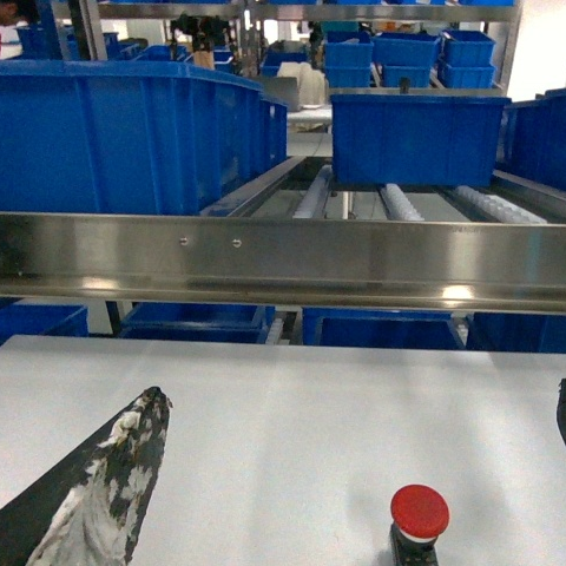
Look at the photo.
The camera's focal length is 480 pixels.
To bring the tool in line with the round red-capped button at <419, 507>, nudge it right.
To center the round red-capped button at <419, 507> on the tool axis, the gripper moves 0.053 meters to the right and 0.211 meters down.
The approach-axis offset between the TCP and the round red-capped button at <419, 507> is 0.121 meters.
